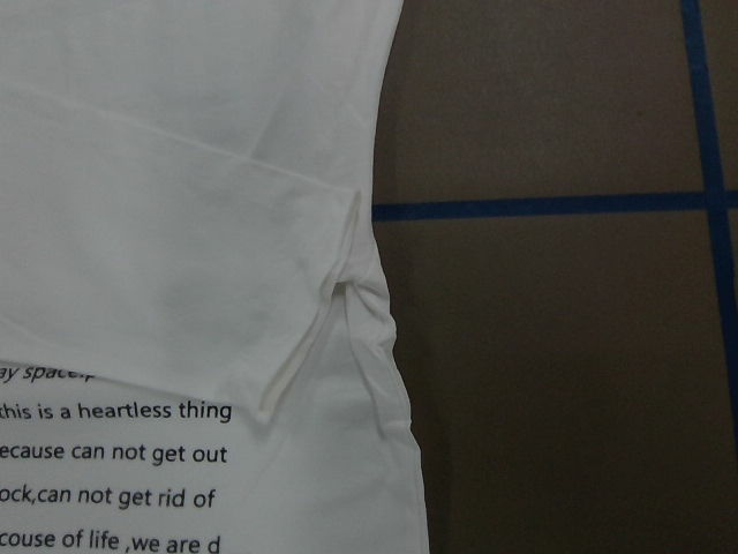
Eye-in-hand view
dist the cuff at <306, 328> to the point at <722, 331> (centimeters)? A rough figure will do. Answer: approx 21 cm
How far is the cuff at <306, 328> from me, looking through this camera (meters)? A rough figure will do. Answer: About 0.28 m.
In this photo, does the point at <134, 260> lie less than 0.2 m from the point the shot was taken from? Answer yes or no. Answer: no
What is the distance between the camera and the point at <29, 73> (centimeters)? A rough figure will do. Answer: Estimated at 34 cm.
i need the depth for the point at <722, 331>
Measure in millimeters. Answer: Maybe 265 mm.
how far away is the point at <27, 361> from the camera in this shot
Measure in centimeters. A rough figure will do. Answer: Estimated at 30 cm.
